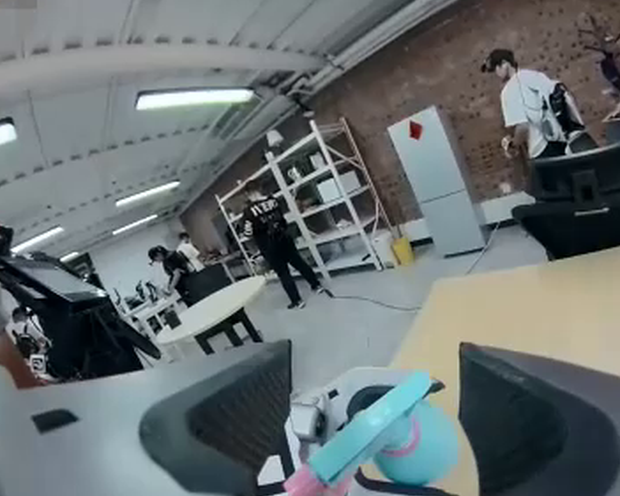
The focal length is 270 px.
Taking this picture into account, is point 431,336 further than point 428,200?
No

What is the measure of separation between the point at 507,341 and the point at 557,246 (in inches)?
20.09

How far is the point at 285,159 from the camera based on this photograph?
3709 millimetres

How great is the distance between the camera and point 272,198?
3288 millimetres

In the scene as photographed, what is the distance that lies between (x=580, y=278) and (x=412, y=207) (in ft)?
9.817

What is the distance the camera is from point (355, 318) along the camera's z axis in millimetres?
2574

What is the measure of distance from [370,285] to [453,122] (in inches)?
83.50

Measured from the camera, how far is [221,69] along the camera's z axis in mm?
2585

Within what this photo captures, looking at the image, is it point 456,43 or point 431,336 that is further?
point 456,43

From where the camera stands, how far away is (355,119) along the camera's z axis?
3.243m

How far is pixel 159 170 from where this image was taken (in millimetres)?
4898

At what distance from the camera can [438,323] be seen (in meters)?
0.642

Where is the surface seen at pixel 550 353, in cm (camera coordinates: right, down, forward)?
(43.6, 21.8, 36.6)

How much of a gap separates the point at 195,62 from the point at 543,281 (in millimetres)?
2830

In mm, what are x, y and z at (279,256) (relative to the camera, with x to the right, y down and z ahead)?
(-369, 110, 3340)

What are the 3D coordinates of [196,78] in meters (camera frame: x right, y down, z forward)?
(-1.310, -1.787, 2.573)

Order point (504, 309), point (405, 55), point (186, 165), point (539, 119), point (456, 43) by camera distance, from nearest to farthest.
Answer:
point (504, 309) → point (539, 119) → point (456, 43) → point (405, 55) → point (186, 165)

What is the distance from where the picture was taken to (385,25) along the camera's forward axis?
6.709ft

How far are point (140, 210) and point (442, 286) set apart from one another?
22.749 ft

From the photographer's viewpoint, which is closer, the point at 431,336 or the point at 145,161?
the point at 431,336

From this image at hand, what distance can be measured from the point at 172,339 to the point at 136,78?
7.519 feet

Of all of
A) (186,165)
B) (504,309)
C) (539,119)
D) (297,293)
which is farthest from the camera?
(186,165)

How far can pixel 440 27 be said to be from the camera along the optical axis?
2032 millimetres
